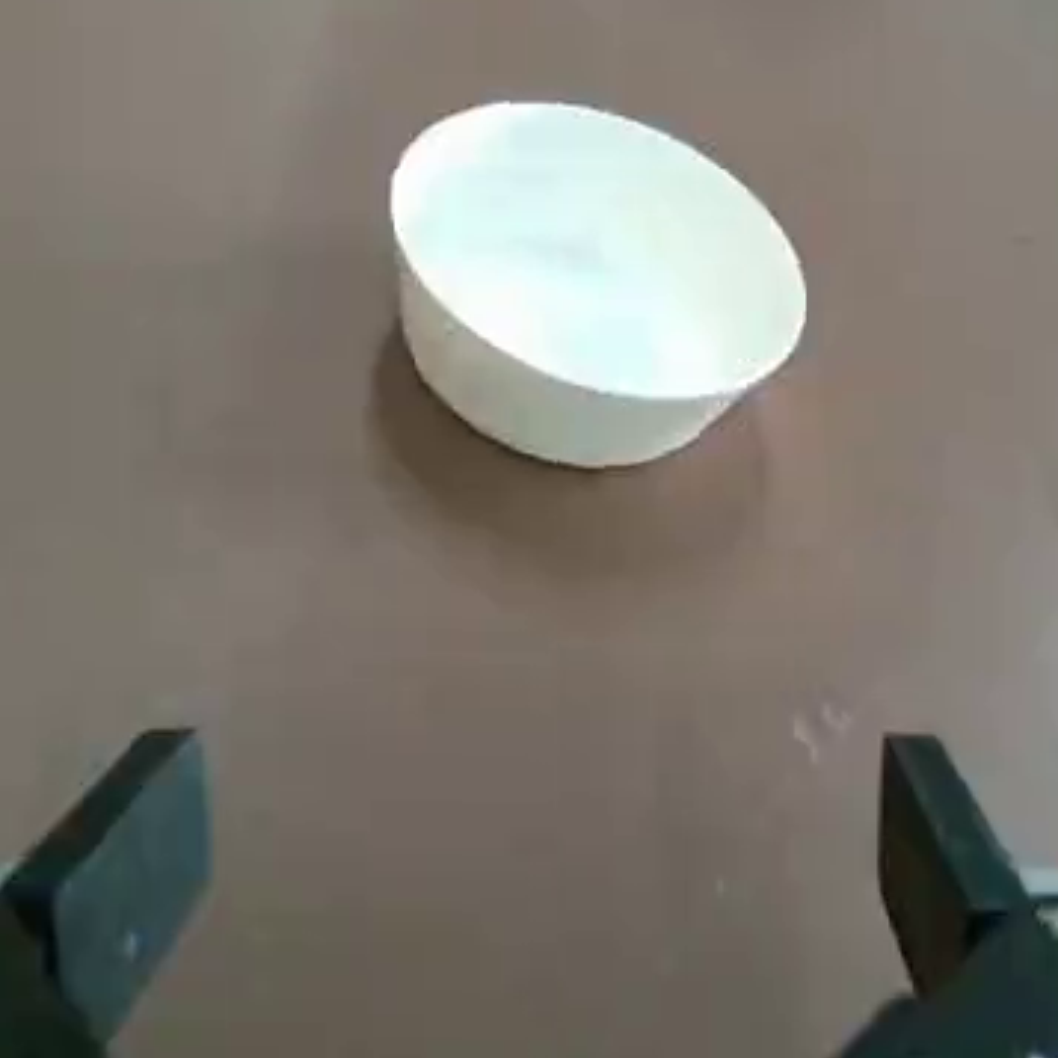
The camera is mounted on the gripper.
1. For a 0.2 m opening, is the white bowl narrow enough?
yes
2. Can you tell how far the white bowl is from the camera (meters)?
0.358 m
